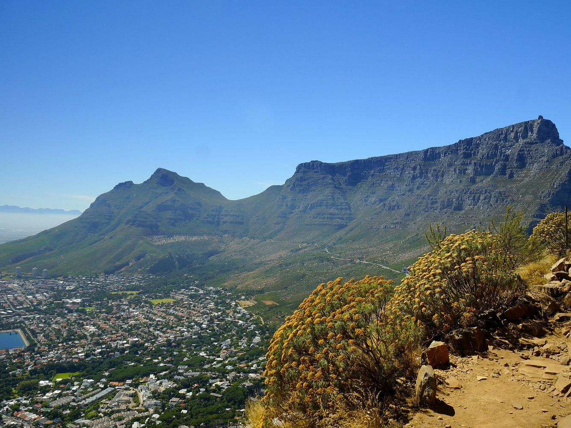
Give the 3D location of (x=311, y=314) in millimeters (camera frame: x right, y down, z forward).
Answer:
(534, 1934, 6262)

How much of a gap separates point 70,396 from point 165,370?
951 centimetres

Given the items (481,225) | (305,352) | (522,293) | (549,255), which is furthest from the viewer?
(549,255)

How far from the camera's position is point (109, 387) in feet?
126

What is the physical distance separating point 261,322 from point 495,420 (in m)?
62.3

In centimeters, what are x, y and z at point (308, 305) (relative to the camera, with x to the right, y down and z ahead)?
(49, 185, 661)

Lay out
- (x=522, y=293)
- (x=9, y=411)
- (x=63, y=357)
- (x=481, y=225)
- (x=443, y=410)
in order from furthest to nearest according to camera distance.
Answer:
(x=63, y=357) > (x=9, y=411) > (x=481, y=225) > (x=522, y=293) > (x=443, y=410)

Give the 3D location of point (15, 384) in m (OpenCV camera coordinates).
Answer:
(-30.76, 19.68, 40.63)

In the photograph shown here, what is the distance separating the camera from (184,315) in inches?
2827

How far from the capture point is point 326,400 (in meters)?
5.15

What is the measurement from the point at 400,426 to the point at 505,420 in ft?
4.52

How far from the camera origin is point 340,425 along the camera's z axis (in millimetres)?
4710

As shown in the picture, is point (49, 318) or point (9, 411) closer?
point (9, 411)

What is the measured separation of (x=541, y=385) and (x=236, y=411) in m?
27.8

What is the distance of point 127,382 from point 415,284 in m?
42.2

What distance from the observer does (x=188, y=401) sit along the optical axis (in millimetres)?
32043

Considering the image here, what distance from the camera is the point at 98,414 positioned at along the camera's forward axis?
104ft

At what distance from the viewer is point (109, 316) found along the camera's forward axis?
72586 mm

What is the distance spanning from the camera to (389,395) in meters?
5.17

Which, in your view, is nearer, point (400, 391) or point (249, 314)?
point (400, 391)

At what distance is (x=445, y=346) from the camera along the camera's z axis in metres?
5.77

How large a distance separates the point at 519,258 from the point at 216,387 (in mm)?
32915
